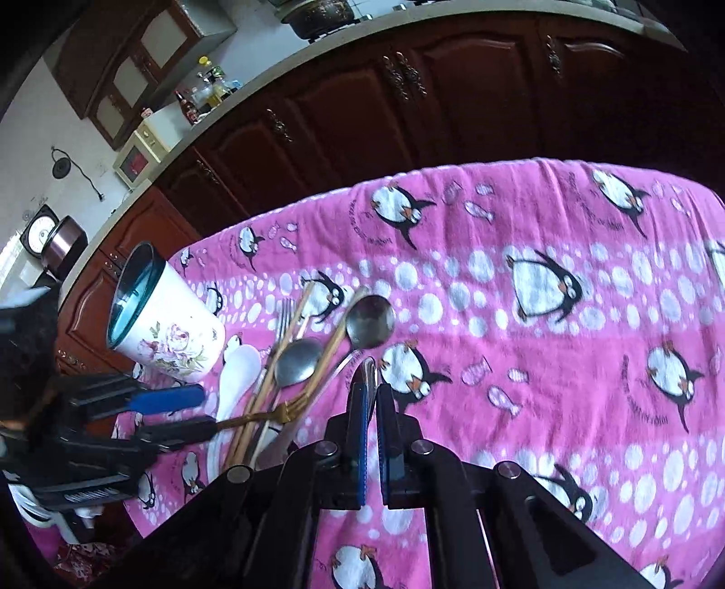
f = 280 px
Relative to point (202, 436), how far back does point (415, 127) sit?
0.517m.

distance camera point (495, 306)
0.178m.

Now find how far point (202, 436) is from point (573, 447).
0.217m.

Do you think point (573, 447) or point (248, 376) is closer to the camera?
Point (573, 447).

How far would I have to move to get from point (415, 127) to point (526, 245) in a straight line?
0.705m.

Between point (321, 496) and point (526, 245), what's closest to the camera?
Point (321, 496).

